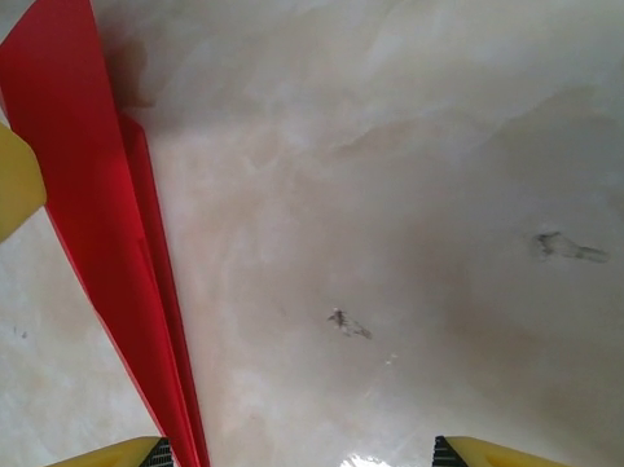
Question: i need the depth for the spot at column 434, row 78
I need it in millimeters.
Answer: around 120 mm

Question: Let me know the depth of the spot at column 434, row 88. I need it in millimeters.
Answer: around 120 mm

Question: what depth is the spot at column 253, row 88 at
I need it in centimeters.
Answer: around 15.2 cm

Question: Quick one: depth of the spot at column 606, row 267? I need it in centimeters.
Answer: around 9.8 cm

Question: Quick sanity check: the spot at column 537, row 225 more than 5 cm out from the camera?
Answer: yep

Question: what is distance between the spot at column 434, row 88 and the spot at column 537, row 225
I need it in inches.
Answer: around 1.5 in

